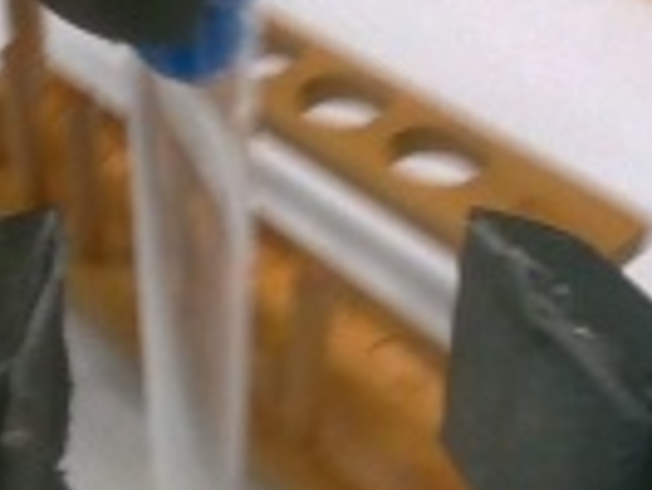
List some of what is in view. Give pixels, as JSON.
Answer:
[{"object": "tube", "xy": [198, 291]}]

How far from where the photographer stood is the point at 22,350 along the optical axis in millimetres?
77

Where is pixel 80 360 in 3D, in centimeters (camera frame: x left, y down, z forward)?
(7.2, 3.4, 30.6)

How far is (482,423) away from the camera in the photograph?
99mm

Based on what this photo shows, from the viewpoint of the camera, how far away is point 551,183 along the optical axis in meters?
0.247

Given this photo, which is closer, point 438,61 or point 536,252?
point 536,252

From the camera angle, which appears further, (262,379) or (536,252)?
(262,379)

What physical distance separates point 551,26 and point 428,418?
0.250 m

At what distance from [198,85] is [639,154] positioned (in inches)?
12.71

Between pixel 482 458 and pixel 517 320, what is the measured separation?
0.049 ft

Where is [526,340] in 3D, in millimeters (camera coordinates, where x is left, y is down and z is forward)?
(-16, 8, 91)

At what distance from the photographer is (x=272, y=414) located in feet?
0.915

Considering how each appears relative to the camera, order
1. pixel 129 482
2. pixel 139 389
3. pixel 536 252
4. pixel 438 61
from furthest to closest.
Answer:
pixel 438 61 → pixel 139 389 → pixel 129 482 → pixel 536 252

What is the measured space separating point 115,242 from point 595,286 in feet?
0.799

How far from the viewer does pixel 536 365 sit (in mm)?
89

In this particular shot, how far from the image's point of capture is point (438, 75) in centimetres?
44.3

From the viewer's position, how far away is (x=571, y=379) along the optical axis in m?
0.084

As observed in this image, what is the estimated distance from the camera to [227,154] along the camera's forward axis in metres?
0.123
